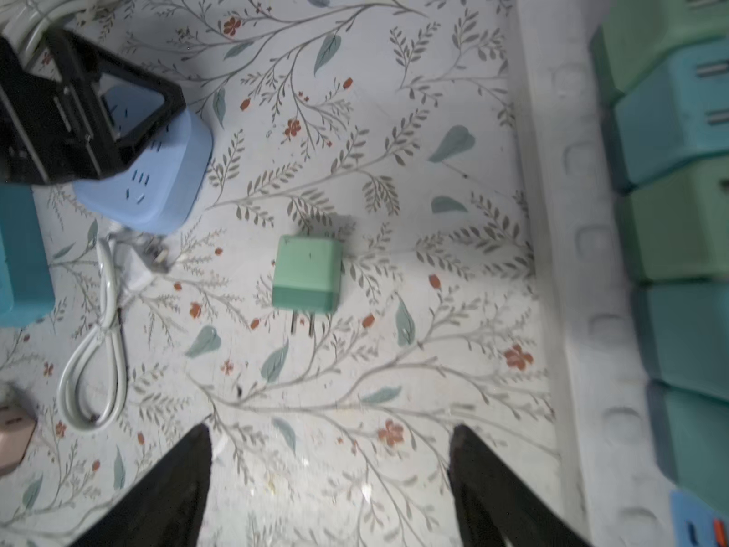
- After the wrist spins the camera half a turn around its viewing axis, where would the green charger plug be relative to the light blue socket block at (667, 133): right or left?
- Right
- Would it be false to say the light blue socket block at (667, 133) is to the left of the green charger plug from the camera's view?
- Yes
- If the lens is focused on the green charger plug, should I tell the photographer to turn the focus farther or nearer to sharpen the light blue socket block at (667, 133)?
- Nearer
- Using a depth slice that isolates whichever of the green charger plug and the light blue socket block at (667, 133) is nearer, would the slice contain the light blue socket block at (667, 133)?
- Yes
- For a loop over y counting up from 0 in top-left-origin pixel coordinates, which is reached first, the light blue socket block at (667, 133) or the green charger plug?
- The light blue socket block
